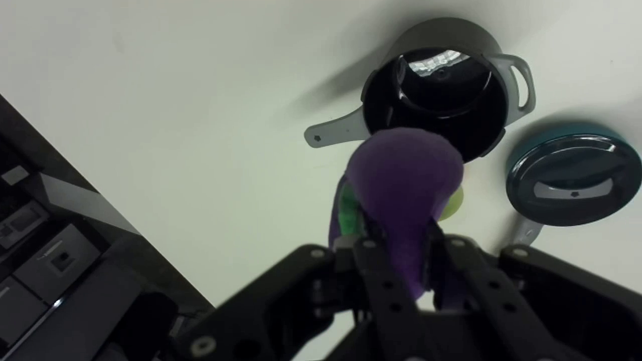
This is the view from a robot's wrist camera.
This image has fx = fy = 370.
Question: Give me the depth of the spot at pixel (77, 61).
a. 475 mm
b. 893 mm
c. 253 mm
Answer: a

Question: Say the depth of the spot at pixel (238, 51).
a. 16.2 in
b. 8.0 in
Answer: a

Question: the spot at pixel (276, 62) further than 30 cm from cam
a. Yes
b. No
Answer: a

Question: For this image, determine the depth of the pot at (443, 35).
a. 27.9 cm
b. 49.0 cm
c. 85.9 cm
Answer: a

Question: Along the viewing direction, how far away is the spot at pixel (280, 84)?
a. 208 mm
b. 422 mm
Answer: b

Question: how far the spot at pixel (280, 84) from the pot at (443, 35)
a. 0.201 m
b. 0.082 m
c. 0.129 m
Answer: a

